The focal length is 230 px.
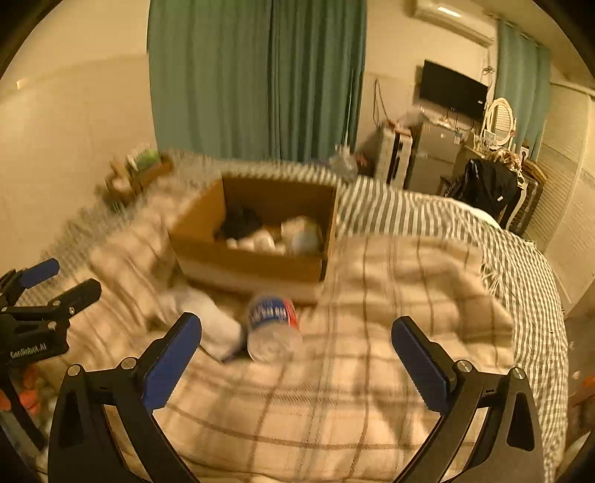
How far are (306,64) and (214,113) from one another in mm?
1249

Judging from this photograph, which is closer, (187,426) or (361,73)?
(187,426)

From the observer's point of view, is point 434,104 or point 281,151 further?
point 281,151

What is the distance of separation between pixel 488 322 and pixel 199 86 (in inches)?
60.87

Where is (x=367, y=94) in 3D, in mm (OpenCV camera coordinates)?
(683, -1513, 1790)

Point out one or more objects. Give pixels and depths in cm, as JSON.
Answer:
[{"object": "cardboard box", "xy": [253, 266], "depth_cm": 27.7}, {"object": "grey checked cover", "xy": [428, 212], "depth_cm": 44.1}, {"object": "white sock", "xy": [212, 320], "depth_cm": 25.1}, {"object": "beige plaid blanket", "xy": [372, 390], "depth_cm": 18.3}, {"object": "plastic bottle", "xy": [273, 329], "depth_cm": 22.9}]

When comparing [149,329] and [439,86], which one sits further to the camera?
[439,86]

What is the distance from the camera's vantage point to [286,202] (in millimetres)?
422

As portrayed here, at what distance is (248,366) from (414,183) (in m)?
2.074

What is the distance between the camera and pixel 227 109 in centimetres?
138.4

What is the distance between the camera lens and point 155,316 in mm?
298

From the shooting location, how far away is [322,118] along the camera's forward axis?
205.5cm

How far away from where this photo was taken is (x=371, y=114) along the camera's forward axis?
190.3 cm

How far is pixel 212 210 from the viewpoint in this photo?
398mm

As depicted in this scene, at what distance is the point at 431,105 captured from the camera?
1.617m

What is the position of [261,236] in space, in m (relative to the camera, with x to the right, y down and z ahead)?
(-0.052, -0.018, 0.336)

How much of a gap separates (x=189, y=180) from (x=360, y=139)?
2.087 metres

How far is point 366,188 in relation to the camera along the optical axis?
0.549m
